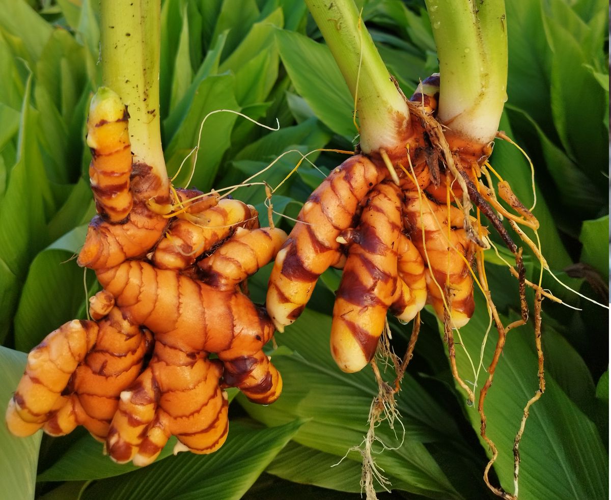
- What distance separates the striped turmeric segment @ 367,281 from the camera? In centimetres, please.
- 38.5 centimetres
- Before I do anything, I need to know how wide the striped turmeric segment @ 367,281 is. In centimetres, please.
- 2.3 centimetres
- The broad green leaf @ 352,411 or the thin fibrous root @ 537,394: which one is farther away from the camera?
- the broad green leaf
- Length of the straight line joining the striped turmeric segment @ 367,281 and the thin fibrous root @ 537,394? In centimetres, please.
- 10.6 centimetres
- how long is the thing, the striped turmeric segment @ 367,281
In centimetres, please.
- 8.6 centimetres
